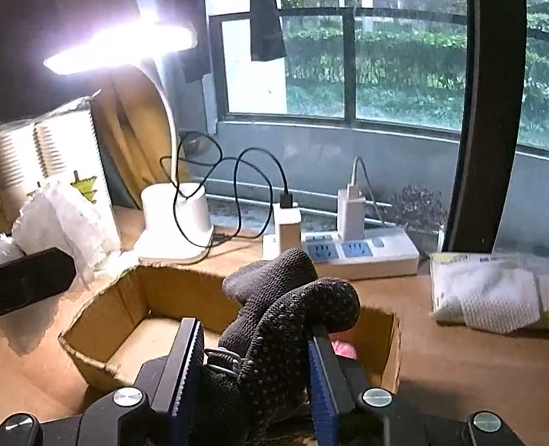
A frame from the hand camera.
Find the dark dotted knit glove. Give the pixel, then the depth in millimetres. Not visible? Then just say 'absent'.
<274, 336>, 110 mm
So how far away from us is the power strip in this picture? Not visible? Then just say 'absent'.
Approx. 436 mm.
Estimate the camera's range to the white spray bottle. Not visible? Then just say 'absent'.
absent
The point at <61, 120> is how far from the camera?
Approx. 362 mm.
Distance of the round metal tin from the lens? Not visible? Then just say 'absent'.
absent
